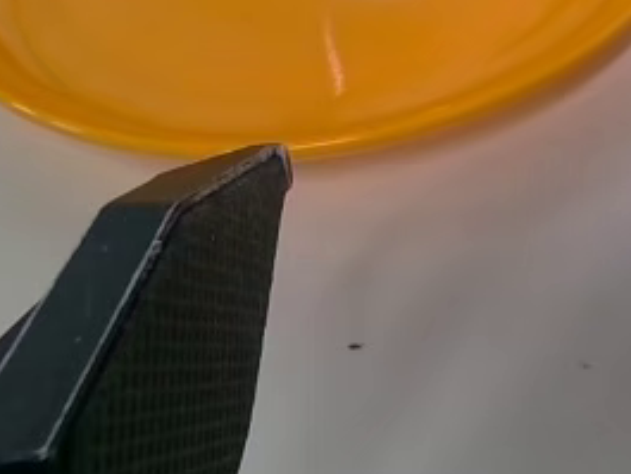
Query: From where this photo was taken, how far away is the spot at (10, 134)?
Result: 22.2 centimeters
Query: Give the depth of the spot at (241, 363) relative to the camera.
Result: 9.1 centimeters
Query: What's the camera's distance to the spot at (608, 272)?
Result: 17.6 centimeters
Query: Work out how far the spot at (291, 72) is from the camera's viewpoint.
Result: 21.3 centimeters
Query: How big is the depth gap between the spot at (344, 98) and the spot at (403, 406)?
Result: 3.8 centimeters
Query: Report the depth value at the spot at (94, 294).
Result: 7.2 centimeters
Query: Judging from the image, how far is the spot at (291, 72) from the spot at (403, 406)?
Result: 8.3 centimeters
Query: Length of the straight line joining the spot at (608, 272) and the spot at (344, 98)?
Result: 6.9 centimeters
